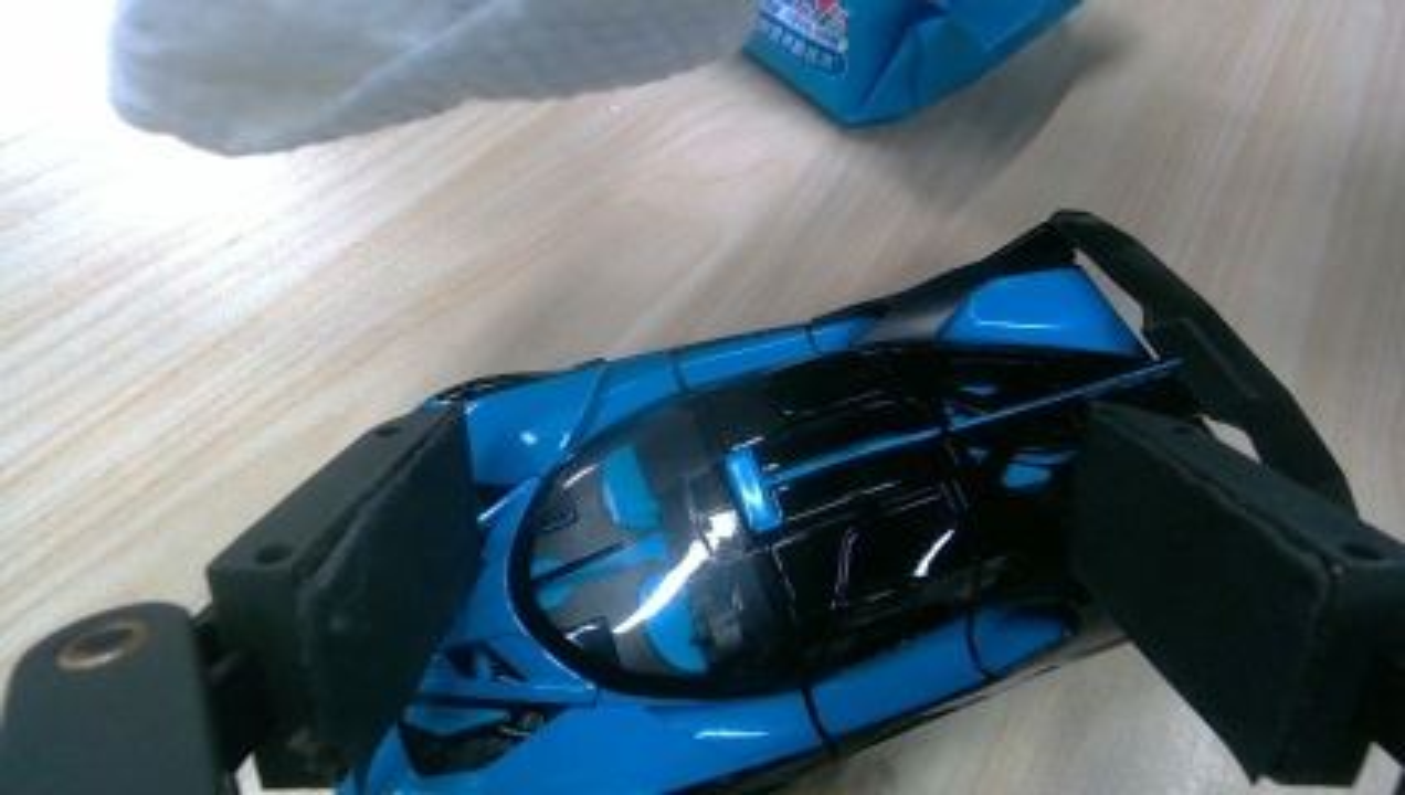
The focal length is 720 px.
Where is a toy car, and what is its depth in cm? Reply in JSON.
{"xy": [763, 564], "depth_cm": 9.0}
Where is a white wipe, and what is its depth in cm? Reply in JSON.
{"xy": [250, 74], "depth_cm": 7.2}
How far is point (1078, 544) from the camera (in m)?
0.088
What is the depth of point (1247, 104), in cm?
22.2
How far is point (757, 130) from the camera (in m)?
0.189
